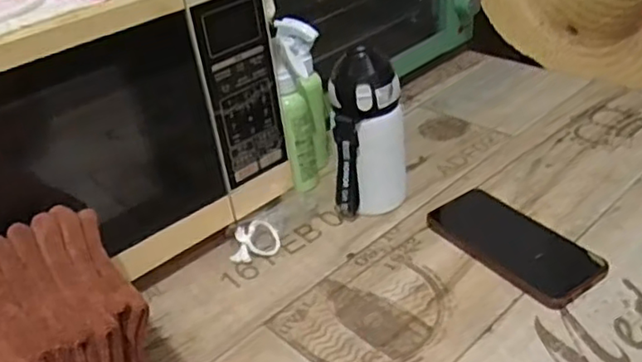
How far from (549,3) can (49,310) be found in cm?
86.0

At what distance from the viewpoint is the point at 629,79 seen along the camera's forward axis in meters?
1.00

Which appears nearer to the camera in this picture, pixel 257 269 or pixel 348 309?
pixel 348 309

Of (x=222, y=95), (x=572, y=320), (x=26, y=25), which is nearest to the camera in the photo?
(x=26, y=25)

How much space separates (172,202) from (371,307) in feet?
0.97

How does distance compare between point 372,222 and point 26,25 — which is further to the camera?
point 372,222

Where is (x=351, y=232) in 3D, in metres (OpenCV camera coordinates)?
(0.031, 0.053, 0.637)

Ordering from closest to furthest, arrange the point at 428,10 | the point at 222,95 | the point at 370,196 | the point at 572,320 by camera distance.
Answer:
the point at 572,320 → the point at 222,95 → the point at 370,196 → the point at 428,10

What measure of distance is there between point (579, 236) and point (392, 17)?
0.45 metres

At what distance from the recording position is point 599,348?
486 millimetres

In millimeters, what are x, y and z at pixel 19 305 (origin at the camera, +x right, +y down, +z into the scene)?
(-190, 78, 392)

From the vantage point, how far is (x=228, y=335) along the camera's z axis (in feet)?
1.78

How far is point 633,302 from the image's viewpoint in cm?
51.7

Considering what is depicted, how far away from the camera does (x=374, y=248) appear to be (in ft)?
2.02

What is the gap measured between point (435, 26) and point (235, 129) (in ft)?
1.43

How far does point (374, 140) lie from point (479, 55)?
0.40 m

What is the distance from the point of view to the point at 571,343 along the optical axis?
1.619 feet

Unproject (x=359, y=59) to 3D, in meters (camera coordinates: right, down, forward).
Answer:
(0.036, -0.115, 0.588)

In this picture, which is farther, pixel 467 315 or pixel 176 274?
pixel 176 274

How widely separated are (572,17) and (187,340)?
752 millimetres

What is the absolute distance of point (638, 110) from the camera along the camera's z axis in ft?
2.52

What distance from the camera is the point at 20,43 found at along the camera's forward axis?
1.434 feet

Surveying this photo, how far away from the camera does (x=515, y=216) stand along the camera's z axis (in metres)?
0.62
